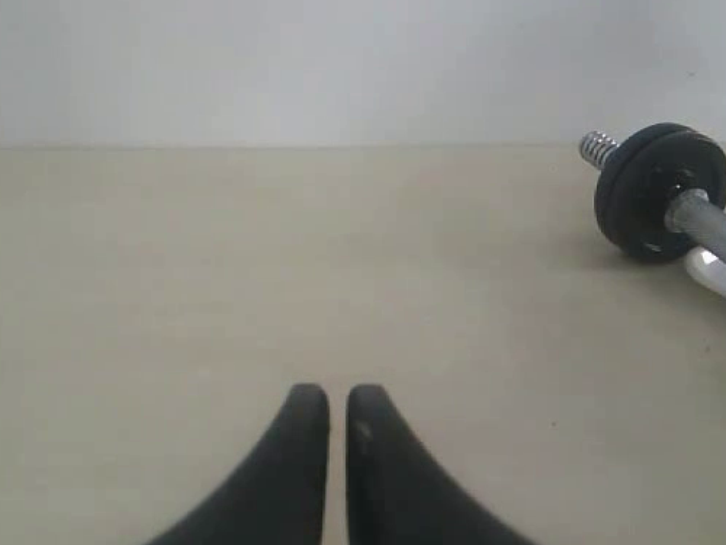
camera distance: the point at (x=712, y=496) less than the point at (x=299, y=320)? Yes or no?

Yes

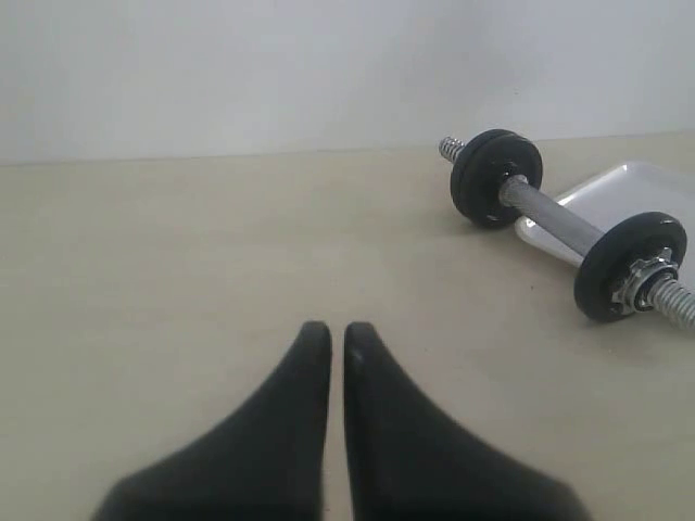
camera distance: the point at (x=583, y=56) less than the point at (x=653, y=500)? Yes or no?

No

